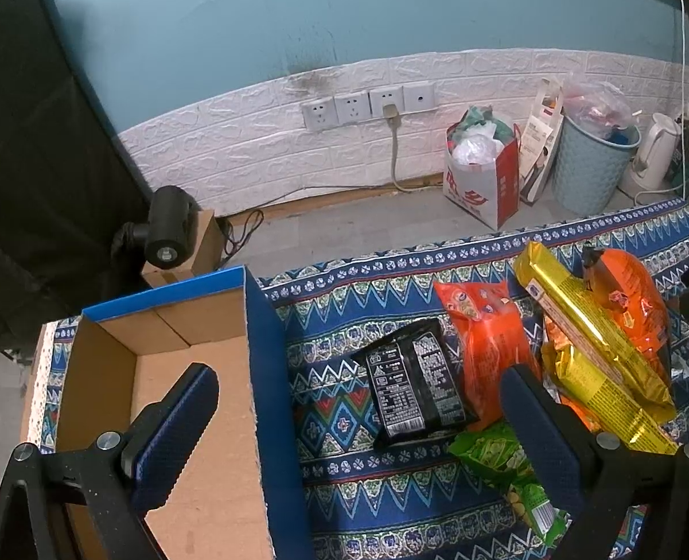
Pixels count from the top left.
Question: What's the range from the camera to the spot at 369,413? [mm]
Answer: 302 mm

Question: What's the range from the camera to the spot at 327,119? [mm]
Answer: 817 mm

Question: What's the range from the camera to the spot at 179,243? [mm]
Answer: 807 mm

